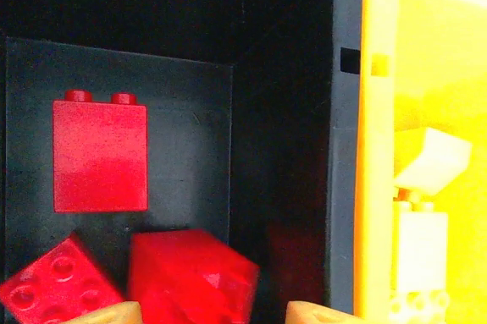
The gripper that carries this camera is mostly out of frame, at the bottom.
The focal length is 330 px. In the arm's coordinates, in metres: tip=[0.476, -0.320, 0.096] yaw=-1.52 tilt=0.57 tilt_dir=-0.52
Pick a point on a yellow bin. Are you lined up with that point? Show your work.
Yellow bin: at (423, 50)
Spot straight below the gripper: (196, 303)
Offset right in the image ≈ 0.100 m
Offset up in the image ≈ 0.097 m
Image right, in the arm's axes = (cos(yaw), sin(yaw)) = (cos(-1.52), sin(-1.52)) = (0.051, -0.999)
Image up, in the arm's axes = (-sin(yaw), cos(yaw)) = (0.999, 0.051)
Move = offset right × image right + offset up × image up = 0.100 × (0.051, -0.999) + 0.097 × (0.999, 0.051) = (0.102, -0.095) m
New position = tip + move = (0.476, -0.320) + (0.102, -0.095) = (0.578, -0.415) m
Length of the move = √(0.102² + (-0.095)²) = 0.139 m
Lined up (within 0.02 m)? 0.139 ≥ 0.02, so no
